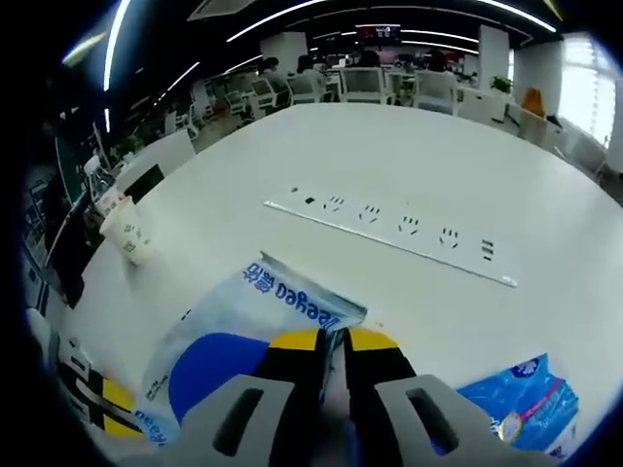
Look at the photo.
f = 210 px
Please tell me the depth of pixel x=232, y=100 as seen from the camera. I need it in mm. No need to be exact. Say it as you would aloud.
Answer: Three thousand one hundred ninety-one millimetres.
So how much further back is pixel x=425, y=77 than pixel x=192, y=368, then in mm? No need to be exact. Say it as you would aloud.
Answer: One thousand three hundred sixty-nine millimetres.
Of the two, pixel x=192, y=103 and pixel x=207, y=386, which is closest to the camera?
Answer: Pixel x=207, y=386.
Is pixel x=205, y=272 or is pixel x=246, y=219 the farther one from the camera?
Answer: Pixel x=246, y=219.
